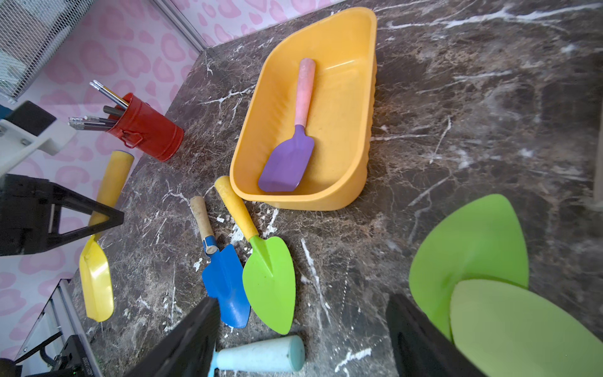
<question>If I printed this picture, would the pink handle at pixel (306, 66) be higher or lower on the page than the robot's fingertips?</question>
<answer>Higher.</answer>
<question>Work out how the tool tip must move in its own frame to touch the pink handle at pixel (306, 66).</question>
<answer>0.9 centimetres right / 10.0 centimetres up / 29.1 centimetres forward.</answer>
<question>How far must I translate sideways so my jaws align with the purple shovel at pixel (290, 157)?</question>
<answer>1.4 centimetres left.</answer>
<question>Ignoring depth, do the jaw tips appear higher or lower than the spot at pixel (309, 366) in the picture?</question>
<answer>Higher.</answer>
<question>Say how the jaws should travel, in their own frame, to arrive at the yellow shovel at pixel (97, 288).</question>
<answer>23.3 centimetres left / 11.6 centimetres down / 10.4 centimetres forward.</answer>
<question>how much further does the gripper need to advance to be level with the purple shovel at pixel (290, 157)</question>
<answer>21.3 centimetres.</answer>
